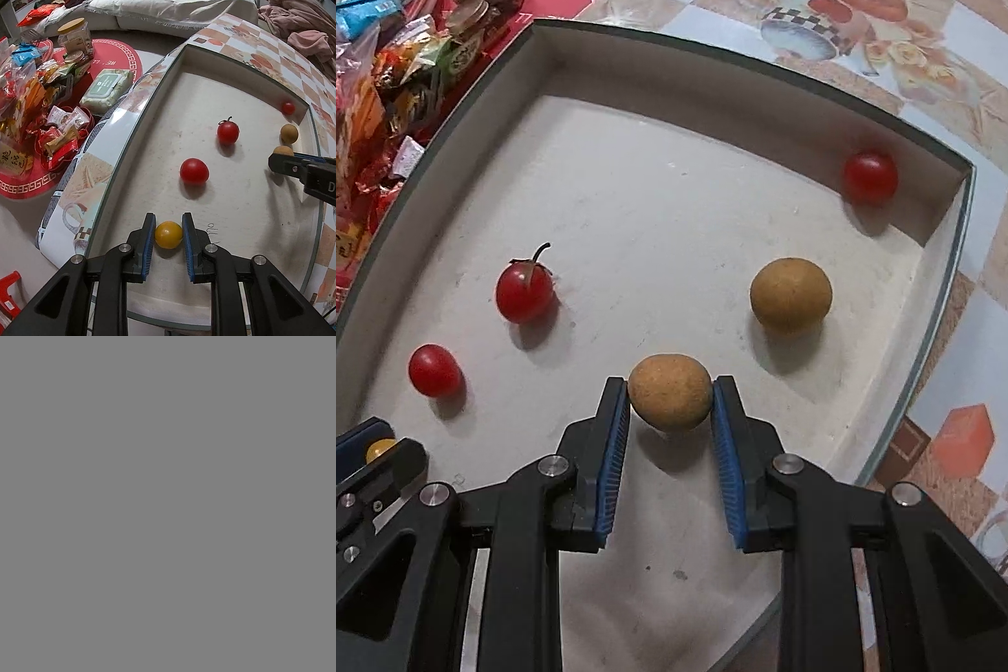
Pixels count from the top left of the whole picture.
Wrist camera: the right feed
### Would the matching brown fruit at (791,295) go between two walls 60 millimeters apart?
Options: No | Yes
Yes

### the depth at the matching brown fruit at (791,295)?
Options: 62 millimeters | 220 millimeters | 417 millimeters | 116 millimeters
116 millimeters

